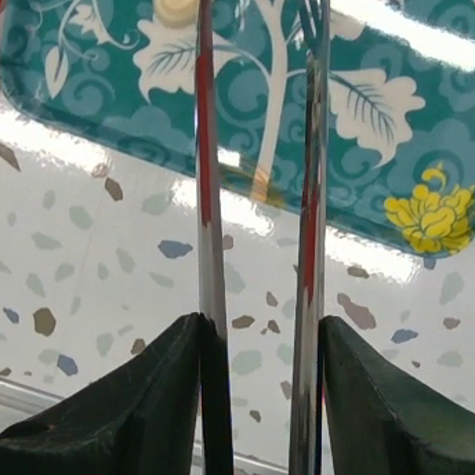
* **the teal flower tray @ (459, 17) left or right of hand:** Right.
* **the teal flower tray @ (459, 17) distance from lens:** 0.27m.
